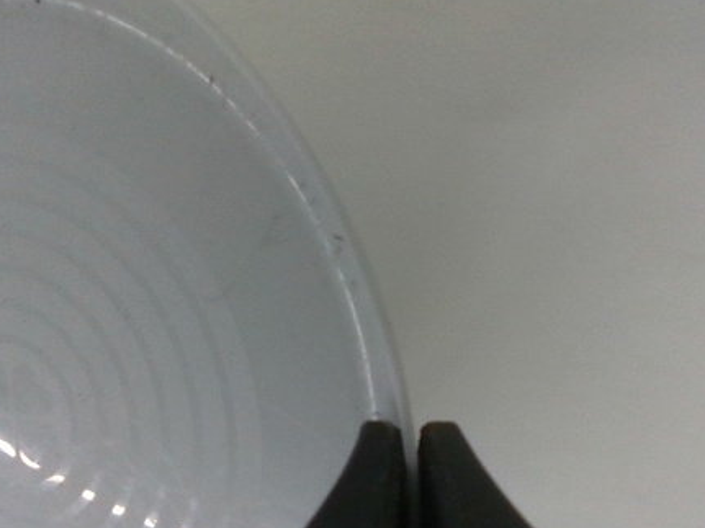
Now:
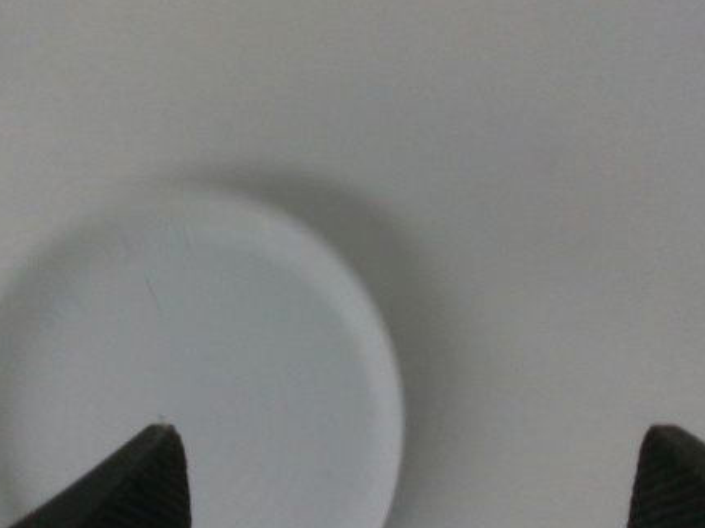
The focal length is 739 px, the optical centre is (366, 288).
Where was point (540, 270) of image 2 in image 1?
[431, 21]
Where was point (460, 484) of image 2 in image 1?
[407, 374]
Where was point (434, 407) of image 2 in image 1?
[338, 279]
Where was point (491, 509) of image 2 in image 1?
[460, 394]
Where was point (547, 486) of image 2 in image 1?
[530, 339]
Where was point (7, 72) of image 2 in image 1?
out of view
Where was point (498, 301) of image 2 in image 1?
[382, 92]
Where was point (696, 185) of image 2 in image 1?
out of view
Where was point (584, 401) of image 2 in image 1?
[551, 198]
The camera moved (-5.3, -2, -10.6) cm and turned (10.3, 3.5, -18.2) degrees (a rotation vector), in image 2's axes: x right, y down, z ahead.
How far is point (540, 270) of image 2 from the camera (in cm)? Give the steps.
Same point in image 1: (431, 21)
Lens distortion: small
With the camera's turn undone = (431, 21) rotated by (-10.3, -3.5, 18.2) degrees = (440, 187)
Shift in x = 440 - 540 = -100 px
Pixels from centre = 440 - 366 = 74 px
Depth = (focal length * move right - pixels from centre * move ahead) / shift = (739 * (-5.3) - 74 * (-10.6)) / (-100) = (-3916.7 - (-784.4)) / (-100) = -3132.3 / (-100) = 31.3 cm
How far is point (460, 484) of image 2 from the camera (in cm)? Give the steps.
Same point in image 1: (407, 374)
Lens distortion: small
With the camera's turn undone = (407, 374) rotated by (-10.3, -3.5, 18.2) degrees = (312, 512)
Shift in x = 312 - 460 = -148 px
Pixels from centre = 312 - 366 = -54 px
Depth = (focal length * move right - pixels from centre * move ahead) / shift = (739 * (-5.3) - (-54) * (-10.6)) / (-148) = (-3916.7 - 572.4) / (-148) = -4489.1 / (-148) = 30.3 cm
